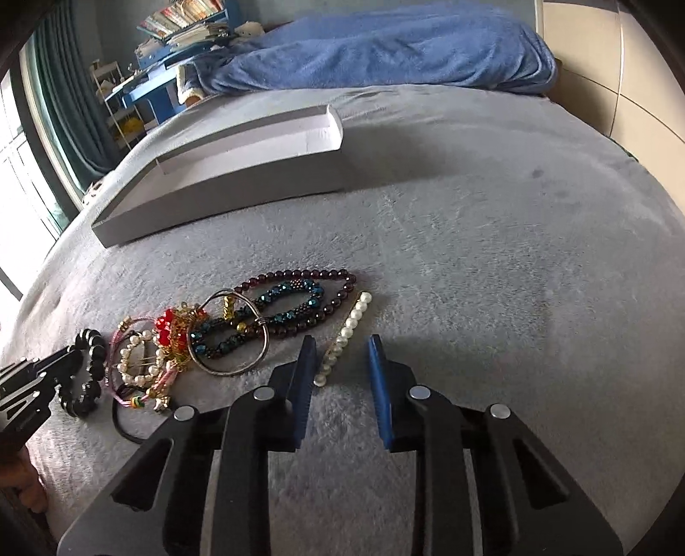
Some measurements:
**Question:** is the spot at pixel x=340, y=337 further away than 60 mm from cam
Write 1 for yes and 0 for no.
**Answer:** 1

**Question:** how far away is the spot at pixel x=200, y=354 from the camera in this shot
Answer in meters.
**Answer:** Roughly 0.129 m.

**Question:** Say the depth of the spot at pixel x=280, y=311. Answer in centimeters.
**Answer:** Depth: 14.5 cm.

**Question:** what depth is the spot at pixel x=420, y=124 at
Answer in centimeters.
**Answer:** About 31.8 cm from the camera.

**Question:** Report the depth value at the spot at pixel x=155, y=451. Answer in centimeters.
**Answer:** It's roughly 4.6 cm from the lens.

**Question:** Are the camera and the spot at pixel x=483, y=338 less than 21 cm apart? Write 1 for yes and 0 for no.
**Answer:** 1

